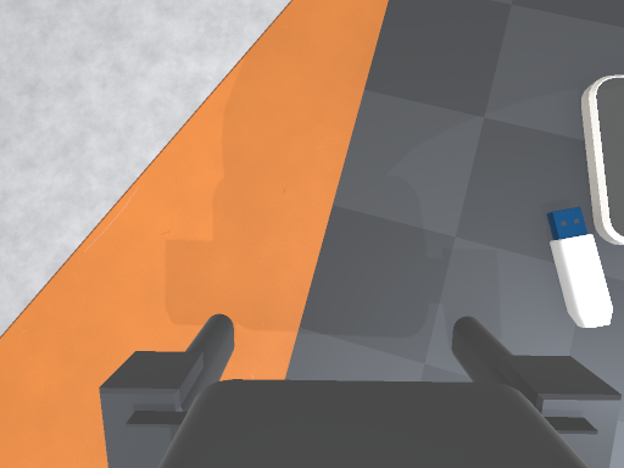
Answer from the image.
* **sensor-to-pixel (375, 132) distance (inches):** 7
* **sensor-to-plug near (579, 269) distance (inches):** 6
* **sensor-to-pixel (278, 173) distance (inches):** 7
